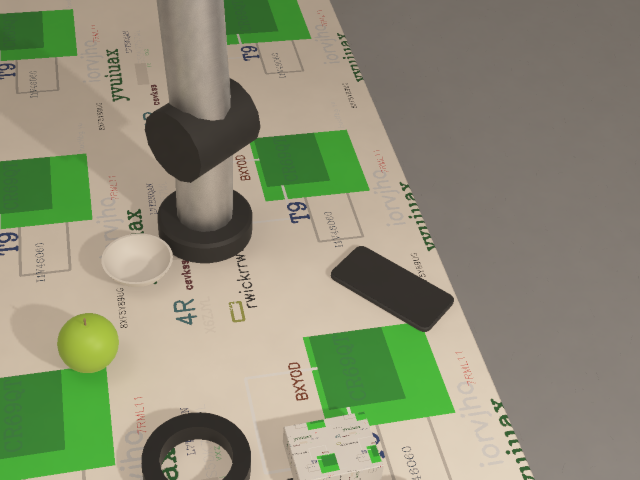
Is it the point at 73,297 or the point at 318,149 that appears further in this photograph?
the point at 318,149

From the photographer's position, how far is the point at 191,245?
1233 millimetres

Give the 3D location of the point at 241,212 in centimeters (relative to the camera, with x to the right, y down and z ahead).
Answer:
(-10.2, -3.6, 127.8)

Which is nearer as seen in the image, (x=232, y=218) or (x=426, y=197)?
(x=232, y=218)

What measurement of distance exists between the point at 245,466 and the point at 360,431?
0.129 m

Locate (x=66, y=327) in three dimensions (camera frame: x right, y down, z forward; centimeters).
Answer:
(-28.1, 9.7, 109.6)

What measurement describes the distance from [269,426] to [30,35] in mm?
841

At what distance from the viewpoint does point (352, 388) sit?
1132 millimetres

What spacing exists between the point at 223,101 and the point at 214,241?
195 millimetres

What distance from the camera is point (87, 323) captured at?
3.591ft

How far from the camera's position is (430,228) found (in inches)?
91.20

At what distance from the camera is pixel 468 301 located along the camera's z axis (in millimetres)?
2160

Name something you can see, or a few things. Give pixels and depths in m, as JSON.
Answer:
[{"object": "phone", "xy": [392, 288], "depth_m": 1.236}]

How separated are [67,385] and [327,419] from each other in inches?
11.68

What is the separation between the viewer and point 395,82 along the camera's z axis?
272.3cm

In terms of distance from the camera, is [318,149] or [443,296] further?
[318,149]

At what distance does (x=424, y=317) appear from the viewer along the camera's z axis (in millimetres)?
1205

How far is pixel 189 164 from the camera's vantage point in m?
1.142
